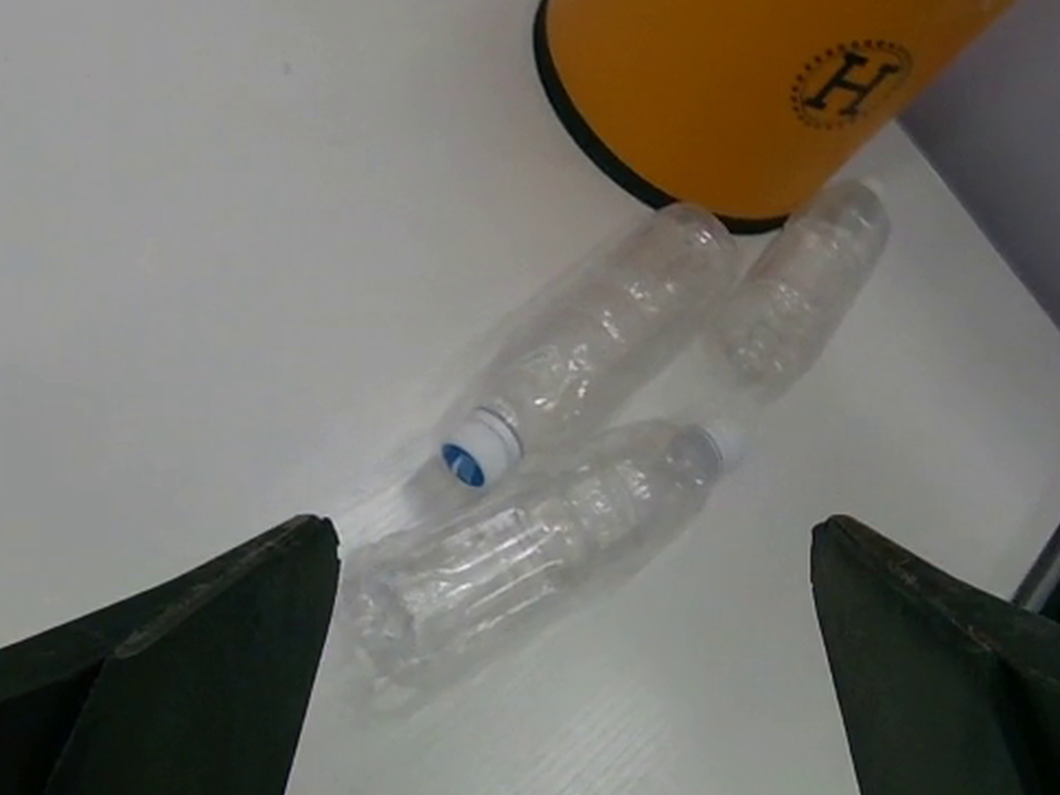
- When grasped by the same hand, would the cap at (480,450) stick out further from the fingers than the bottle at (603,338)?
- no
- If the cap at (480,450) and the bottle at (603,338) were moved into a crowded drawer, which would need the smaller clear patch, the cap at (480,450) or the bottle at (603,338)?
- the cap
